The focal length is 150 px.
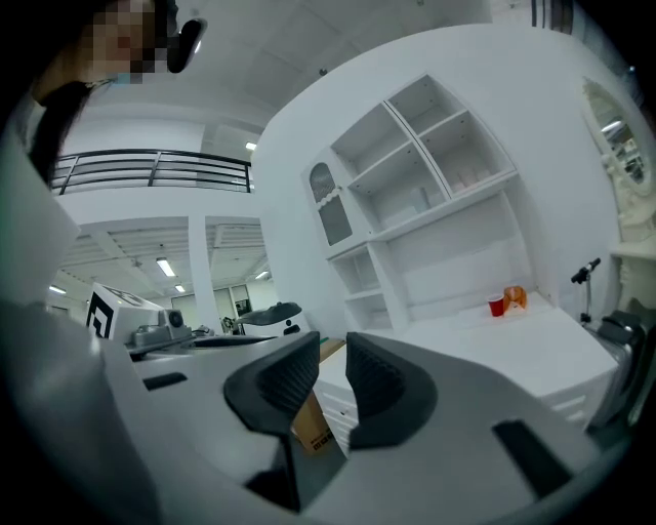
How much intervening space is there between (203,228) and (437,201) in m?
2.371

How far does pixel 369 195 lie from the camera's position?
93.7cm

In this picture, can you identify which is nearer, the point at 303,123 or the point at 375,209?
the point at 375,209

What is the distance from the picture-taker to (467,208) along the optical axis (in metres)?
0.593

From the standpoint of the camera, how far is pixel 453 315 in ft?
2.160

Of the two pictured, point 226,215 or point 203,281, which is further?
point 226,215

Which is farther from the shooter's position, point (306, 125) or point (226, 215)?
point (226, 215)

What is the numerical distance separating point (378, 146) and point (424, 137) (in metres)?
0.408

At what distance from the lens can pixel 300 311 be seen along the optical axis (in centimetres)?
134.5

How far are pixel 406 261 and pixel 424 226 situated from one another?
227 mm

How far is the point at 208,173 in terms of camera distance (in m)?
2.051

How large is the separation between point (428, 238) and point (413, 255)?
0.129 m

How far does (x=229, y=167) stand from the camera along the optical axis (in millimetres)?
2260

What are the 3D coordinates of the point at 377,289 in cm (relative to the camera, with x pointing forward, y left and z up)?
(73.5, -23.6, -14.5)

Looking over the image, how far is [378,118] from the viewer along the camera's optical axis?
67.2cm

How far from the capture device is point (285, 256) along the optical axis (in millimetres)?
1755

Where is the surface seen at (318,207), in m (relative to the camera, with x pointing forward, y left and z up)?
(0.929, 0.070, 0.325)

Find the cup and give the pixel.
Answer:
[496, 307]
